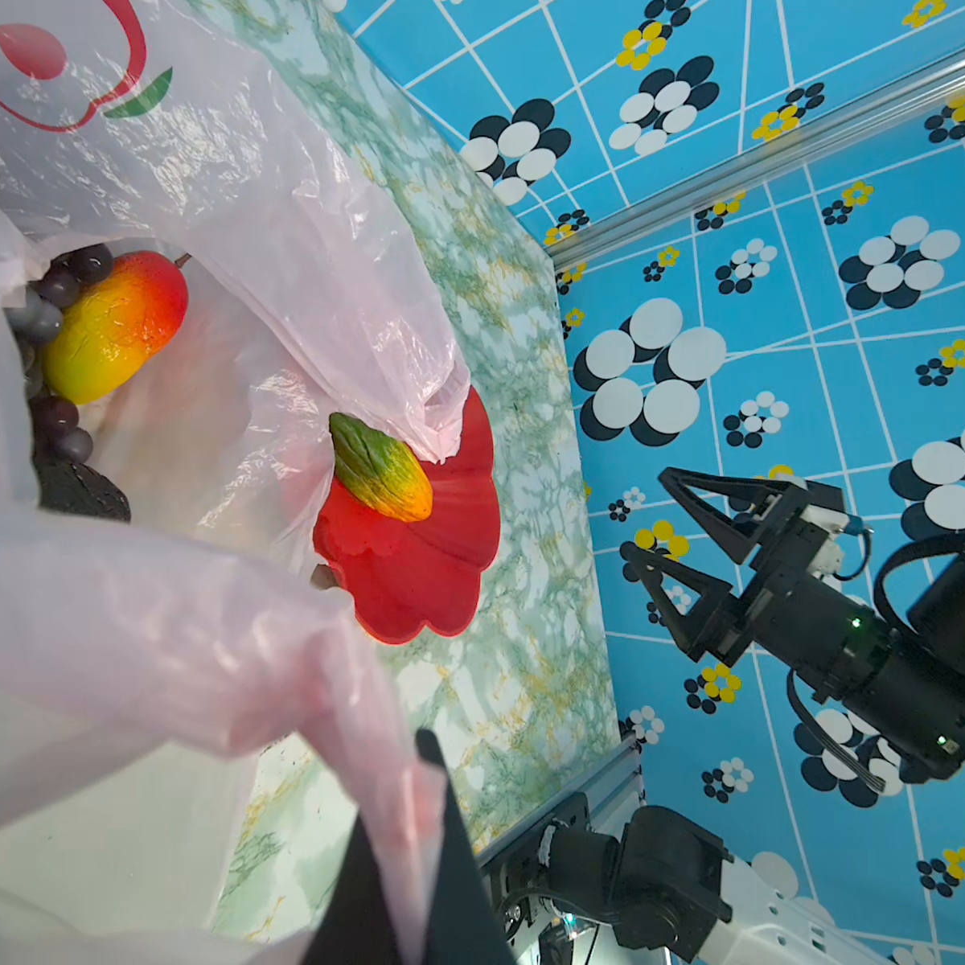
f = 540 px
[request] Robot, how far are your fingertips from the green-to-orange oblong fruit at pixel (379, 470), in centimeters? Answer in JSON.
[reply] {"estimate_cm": 29.0}
